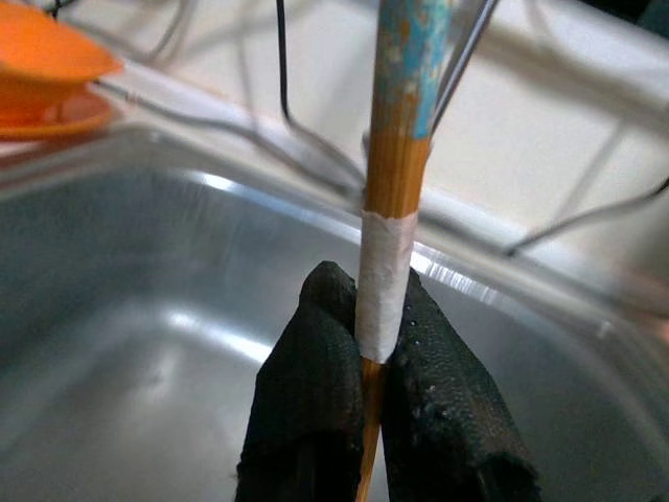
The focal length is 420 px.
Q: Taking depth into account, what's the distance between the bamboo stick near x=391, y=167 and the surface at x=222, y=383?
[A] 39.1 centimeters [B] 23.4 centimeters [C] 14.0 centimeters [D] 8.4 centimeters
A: [A]
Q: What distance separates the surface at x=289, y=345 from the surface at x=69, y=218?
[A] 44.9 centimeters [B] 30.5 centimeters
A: [B]
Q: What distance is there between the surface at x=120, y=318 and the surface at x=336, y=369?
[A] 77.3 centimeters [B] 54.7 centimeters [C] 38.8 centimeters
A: [C]
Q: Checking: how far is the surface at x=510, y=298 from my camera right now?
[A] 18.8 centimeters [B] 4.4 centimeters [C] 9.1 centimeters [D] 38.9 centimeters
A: [D]
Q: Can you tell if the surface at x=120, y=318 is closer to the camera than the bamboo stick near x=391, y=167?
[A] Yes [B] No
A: [B]
